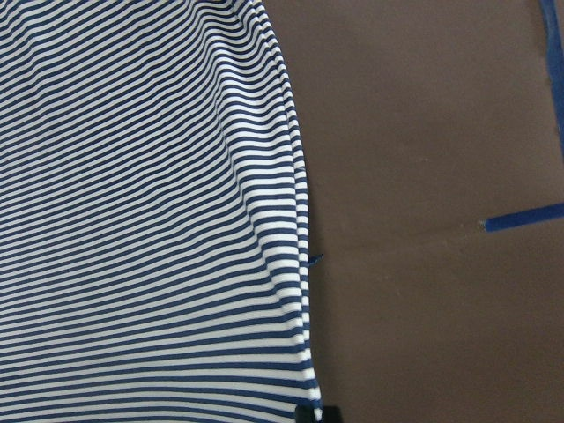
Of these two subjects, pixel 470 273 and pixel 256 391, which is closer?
pixel 256 391

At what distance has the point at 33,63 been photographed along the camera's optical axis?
322 millimetres

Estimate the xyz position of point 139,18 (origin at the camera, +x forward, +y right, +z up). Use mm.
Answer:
(304, -107, 143)

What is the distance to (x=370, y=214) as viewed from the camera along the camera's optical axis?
29.5cm

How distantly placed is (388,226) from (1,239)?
314 millimetres

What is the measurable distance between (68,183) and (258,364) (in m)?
0.220

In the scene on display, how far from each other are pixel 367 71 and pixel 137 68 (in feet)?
0.573

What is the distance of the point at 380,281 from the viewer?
301 millimetres

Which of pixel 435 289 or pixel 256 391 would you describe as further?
pixel 435 289

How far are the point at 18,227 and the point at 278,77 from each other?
248 millimetres

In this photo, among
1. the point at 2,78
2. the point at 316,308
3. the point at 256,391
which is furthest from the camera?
the point at 2,78

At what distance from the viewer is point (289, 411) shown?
0.198 metres

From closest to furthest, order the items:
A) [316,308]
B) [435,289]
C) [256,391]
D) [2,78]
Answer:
[256,391]
[435,289]
[316,308]
[2,78]

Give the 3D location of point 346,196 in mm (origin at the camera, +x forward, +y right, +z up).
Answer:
(296, 46, 10)

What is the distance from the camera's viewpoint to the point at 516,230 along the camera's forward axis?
0.904 feet

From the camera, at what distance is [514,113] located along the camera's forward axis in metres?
0.262

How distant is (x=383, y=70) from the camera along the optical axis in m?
0.273

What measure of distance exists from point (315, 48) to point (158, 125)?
128mm

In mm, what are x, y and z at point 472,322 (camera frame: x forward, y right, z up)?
(290, 135, -80)

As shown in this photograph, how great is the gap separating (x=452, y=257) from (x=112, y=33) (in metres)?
0.302

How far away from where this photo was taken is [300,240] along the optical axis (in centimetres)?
22.5

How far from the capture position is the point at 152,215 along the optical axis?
292 millimetres

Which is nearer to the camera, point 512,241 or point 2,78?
point 512,241
